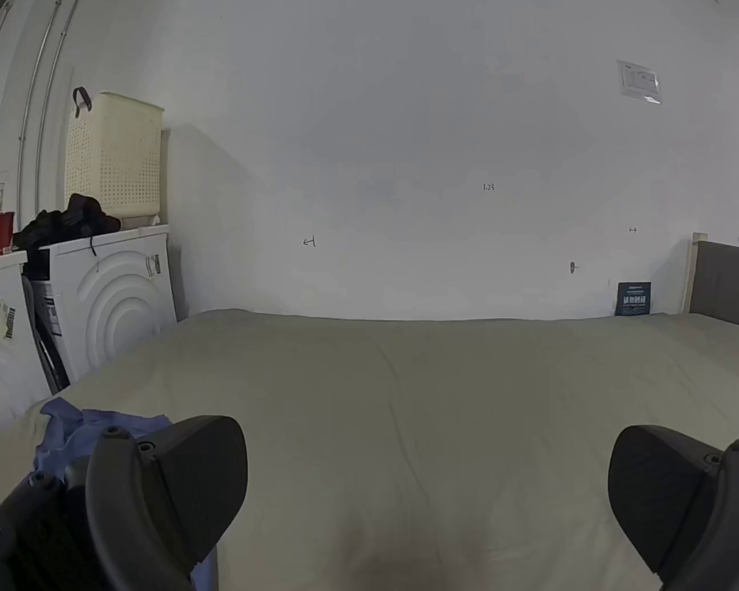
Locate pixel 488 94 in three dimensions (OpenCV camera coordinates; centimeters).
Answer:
(39.0, -70.4, 92.7)

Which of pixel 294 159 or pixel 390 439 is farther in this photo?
pixel 294 159

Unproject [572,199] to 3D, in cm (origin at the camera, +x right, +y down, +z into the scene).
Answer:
(71.8, -34.4, 96.5)

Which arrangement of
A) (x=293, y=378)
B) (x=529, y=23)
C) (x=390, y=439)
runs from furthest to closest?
(x=529, y=23) → (x=293, y=378) → (x=390, y=439)

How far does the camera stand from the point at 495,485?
377 millimetres

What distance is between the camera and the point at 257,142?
3.646 feet

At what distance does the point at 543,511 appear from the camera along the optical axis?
1.036 feet

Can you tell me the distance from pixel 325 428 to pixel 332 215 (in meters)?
0.784

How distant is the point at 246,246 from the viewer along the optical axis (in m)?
1.216

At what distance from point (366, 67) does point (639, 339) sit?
4.260ft

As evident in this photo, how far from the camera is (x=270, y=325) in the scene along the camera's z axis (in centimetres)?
107.4

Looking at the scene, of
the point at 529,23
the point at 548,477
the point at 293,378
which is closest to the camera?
the point at 548,477

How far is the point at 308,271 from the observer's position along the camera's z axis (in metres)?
1.195

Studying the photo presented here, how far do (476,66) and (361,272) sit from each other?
85.9 centimetres

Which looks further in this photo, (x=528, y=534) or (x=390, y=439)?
(x=390, y=439)

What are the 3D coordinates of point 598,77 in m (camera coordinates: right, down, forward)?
(0.828, -0.831, 0.818)

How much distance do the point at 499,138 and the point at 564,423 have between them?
3.038 ft

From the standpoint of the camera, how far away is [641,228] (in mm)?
928

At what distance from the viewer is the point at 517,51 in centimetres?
85.9

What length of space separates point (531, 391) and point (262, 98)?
51.43 inches

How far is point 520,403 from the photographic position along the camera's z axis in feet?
1.828

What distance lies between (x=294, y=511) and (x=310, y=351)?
0.523 m

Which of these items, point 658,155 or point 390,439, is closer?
point 390,439
